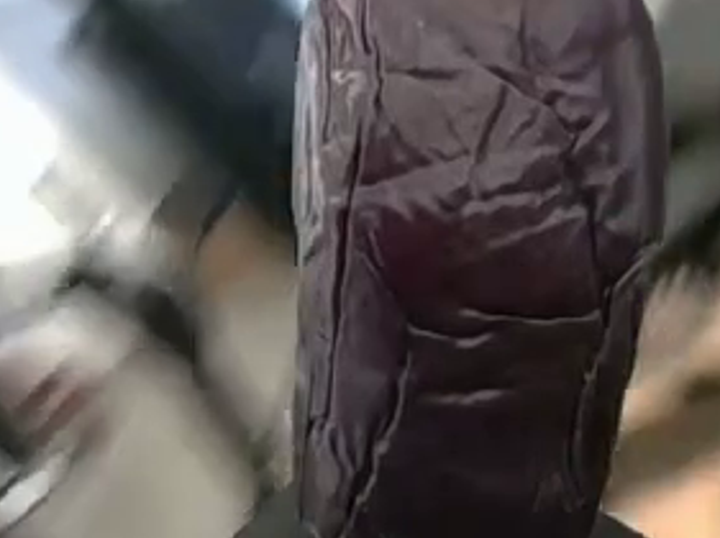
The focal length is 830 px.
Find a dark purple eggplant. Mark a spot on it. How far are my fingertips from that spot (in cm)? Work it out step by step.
Where the fingertips would meet: pixel (428, 507), depth ≈ 10.9 cm
Dark purple eggplant: pixel (472, 283), depth ≈ 7.1 cm
Ahead = object depth − fingertip depth = 7.1 − 10.9 = -3.8 cm
Right of the fingertips ≈ 0.0 cm
Down from the fingertips ≈ -2.6 cm
Total distance = √(ahead² + right² + down²) = √((-3.8)² + 0.0² + (-2.6)²) = 4.6 cm
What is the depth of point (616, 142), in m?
0.070
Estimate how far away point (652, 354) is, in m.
0.830
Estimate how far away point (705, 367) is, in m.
0.767
